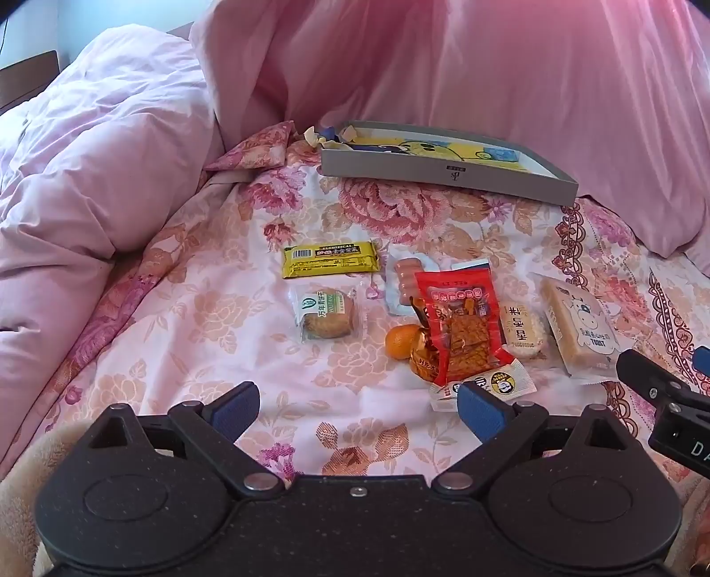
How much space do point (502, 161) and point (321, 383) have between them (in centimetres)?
50.2

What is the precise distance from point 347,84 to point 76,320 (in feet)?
1.991

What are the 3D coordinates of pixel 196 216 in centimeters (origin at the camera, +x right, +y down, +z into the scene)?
(-22.3, -12.4, 40.7)

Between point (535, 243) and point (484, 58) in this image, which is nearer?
point (535, 243)

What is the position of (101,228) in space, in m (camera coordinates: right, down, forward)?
(-0.280, -0.085, 0.273)

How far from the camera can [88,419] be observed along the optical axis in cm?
19.9

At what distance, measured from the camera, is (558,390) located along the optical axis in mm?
252

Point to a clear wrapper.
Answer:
(326, 315)

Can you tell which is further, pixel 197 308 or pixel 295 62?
pixel 295 62

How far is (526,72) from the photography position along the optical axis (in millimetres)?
447

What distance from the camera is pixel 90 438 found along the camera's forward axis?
2.50 inches

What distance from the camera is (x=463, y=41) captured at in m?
0.416

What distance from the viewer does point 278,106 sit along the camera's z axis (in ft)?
1.602

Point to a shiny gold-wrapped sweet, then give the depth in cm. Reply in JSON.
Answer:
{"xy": [422, 355], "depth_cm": 27.2}

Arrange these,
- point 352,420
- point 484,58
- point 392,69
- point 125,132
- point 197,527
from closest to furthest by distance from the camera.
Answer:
point 197,527
point 352,420
point 125,132
point 484,58
point 392,69

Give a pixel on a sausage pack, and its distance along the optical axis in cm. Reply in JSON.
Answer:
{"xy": [406, 284], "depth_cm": 35.1}

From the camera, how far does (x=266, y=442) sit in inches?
8.75

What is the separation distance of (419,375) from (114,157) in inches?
15.77

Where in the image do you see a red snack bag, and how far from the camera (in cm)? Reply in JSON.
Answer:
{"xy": [462, 324], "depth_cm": 28.3}

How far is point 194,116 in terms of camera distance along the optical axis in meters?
0.367

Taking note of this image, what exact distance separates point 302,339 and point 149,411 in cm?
15.3

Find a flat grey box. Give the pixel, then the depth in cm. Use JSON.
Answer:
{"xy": [448, 171], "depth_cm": 36.8}

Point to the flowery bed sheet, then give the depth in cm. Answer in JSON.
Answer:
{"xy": [213, 249], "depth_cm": 40.1}
